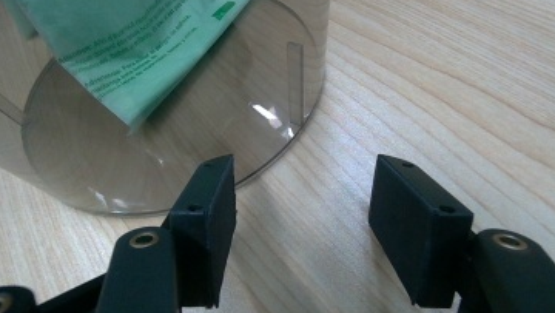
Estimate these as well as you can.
> What's the camera's distance to point (84, 225)? [inches] Format: JSON
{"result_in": 5}
> Which sits closer to the camera, point (188, 198) or point (295, 205), in this frame? Format: JSON
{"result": "point (188, 198)"}
> distance camera point (509, 269)
[inches] Format: JSON
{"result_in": 2}
> How far is point (276, 267) from where the picture was taken? [inches] Format: JSON
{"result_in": 4}
> Camera distance of point (403, 232)? [inches] Format: JSON
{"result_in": 3}
> Range to point (463, 233)? [inches] Format: JSON
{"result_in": 3}
